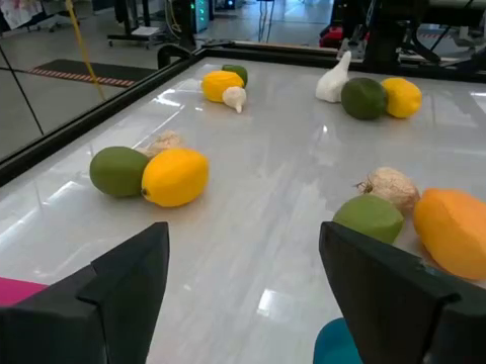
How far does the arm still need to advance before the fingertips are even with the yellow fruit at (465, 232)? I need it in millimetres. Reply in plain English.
The approach depth from the fingertips to the yellow fruit at (465, 232) is about 98 millimetres.
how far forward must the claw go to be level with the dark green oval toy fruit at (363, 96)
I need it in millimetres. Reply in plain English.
The axial distance from the jaws to the dark green oval toy fruit at (363, 96) is 357 millimetres.
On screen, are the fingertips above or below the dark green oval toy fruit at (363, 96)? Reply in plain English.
In the frame, the fingertips are below the dark green oval toy fruit at (363, 96).
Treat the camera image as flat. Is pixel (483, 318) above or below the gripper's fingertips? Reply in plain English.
Pixel (483, 318) appears below the gripper's fingertips in the camera image.
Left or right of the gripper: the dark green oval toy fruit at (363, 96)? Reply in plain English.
With the gripper as reference, the dark green oval toy fruit at (363, 96) sits to the right.
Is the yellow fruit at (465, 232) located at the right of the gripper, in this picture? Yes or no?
yes
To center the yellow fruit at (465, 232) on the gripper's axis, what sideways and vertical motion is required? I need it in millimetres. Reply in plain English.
The in-plane displacement from the gripper axis to the yellow fruit at (465, 232) amounts to 157 millimetres right and 48 millimetres down.
